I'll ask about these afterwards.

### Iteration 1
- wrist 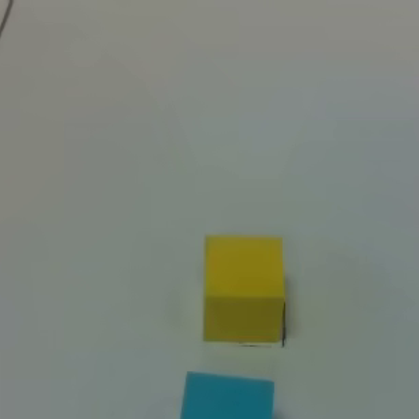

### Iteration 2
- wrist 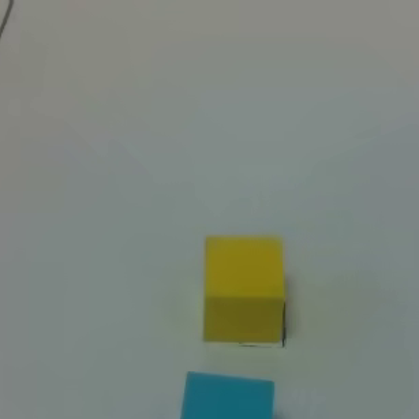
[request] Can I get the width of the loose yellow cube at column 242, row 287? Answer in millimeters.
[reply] About 40 millimeters, judging by the image.
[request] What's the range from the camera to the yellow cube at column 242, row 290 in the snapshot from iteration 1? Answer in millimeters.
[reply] Its depth is about 413 millimeters.
